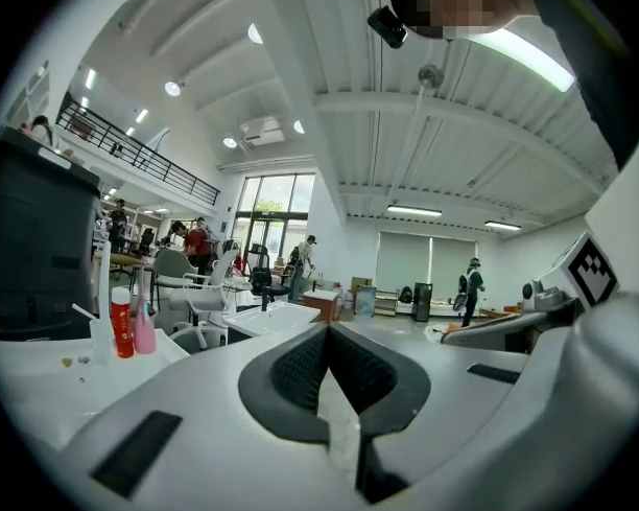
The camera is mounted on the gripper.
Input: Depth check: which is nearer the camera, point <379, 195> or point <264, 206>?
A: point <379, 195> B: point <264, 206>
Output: A
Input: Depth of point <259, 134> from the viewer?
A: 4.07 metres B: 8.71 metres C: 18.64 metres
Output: A
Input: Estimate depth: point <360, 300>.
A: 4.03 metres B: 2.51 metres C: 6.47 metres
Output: A
